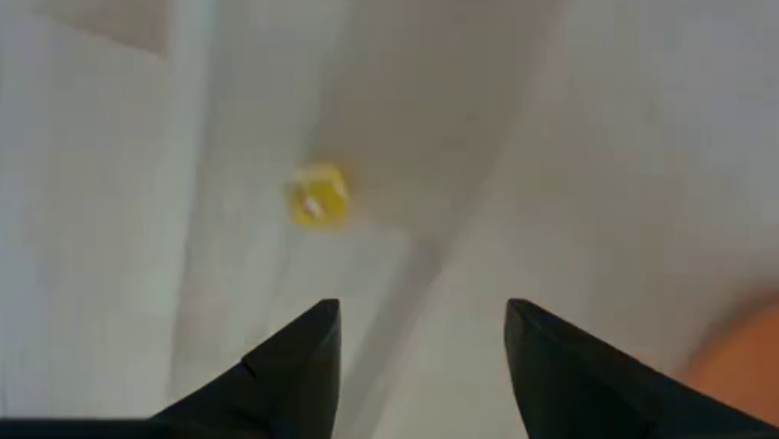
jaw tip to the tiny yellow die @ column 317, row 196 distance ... 5.8 cm
